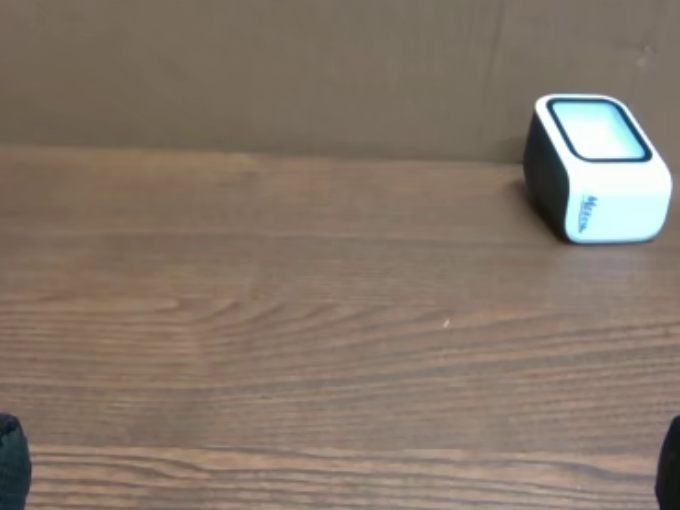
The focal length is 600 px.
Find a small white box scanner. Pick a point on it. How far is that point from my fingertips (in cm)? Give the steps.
Where the fingertips would meet: at (328, 448), depth: about 9.5 cm
Small white box scanner: at (596, 170), depth: about 47.2 cm
Ahead = object depth - fingertip depth = 47.2 - 9.5 = 37.7 cm
Right of the fingertips: about 20.8 cm
Down from the fingertips: about -8.7 cm
Total distance = sqrt(ahead^2 + right^2 + down^2) = sqrt(37.7^2 + 20.8^2 + (-8.7)^2) = 43.9 cm
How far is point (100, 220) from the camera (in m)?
0.491
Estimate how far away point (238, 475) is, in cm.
28.6
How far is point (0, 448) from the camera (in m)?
0.088
